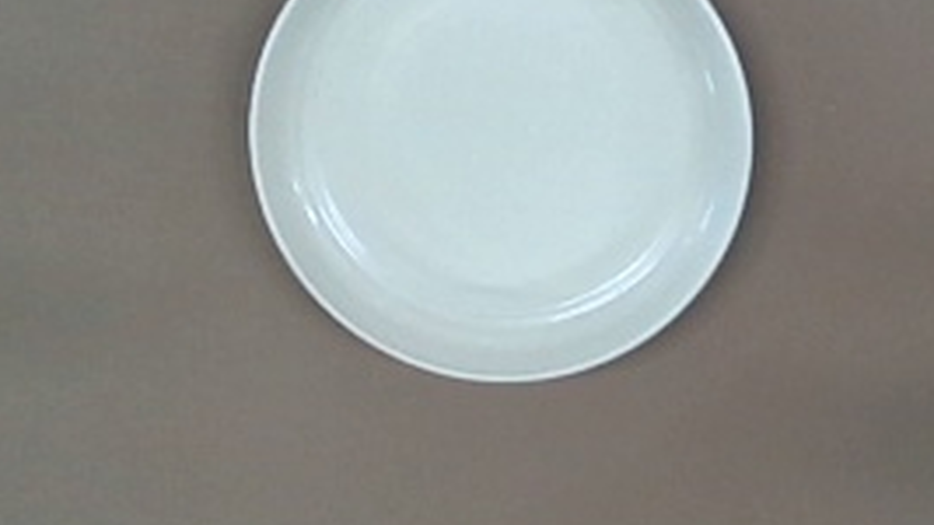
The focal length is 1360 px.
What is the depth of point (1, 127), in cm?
56.6
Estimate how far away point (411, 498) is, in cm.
60.0
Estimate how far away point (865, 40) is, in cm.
54.6
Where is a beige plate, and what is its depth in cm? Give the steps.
Location: (501, 138)
Edge pixels: (250, 136), (753, 136)
Apparent span = 753 - 250 = 503 px
Physical span: about 20.1 cm
Distance = focal length * physical span / apparent span = 1360 * 20.1 / 503 = 54.3 cm
